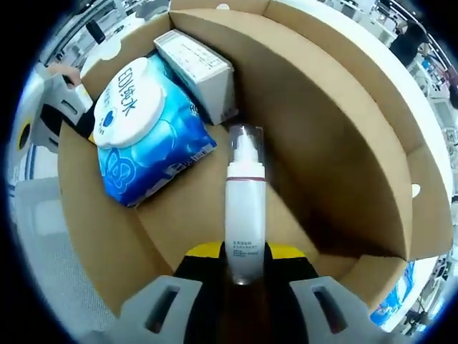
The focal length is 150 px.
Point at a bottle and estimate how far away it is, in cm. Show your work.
Position in the image: (243, 208)
Edge pixels: (225, 204), (265, 204)
Size in the image = 265 - 225 = 40 px
Actual size ≈ 2.8 cm
Distance from the camera = focal length * actual size / size in the image = 150 * 2.8 / 40 = 10.5 cm
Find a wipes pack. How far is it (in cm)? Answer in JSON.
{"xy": [144, 128], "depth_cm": 7.6}
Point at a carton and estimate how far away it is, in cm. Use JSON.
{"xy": [193, 67], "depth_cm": 7.7}
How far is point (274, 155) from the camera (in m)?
0.127
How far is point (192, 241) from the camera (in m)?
0.119
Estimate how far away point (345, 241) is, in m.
0.088
